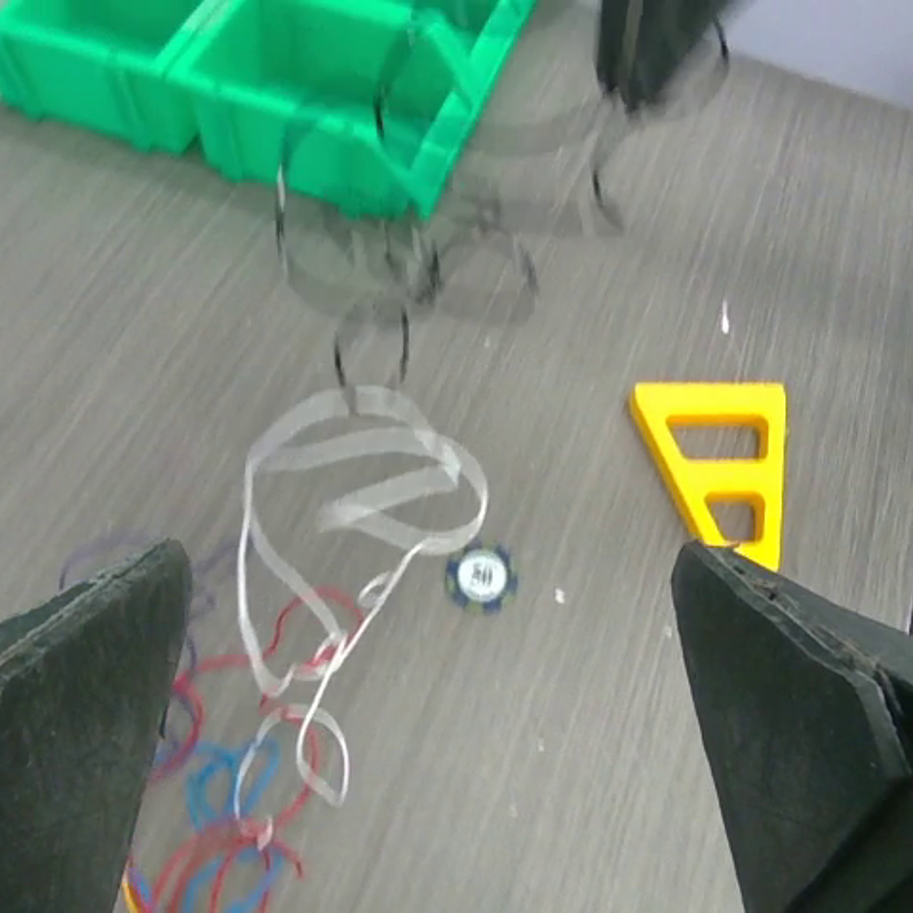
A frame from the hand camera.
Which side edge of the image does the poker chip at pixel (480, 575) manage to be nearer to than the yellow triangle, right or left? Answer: left
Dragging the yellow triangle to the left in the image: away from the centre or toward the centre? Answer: toward the centre
